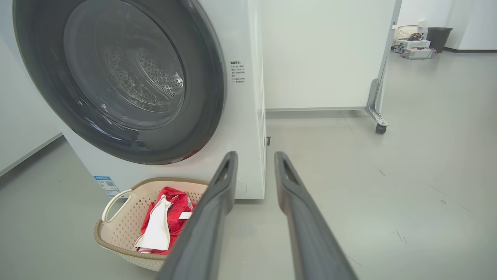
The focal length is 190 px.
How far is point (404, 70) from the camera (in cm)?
187.2
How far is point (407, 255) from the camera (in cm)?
47.6
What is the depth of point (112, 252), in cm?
56.5
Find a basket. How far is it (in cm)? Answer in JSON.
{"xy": [120, 217], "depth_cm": 52.6}
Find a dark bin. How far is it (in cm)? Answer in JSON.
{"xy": [438, 37], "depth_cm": 245.0}
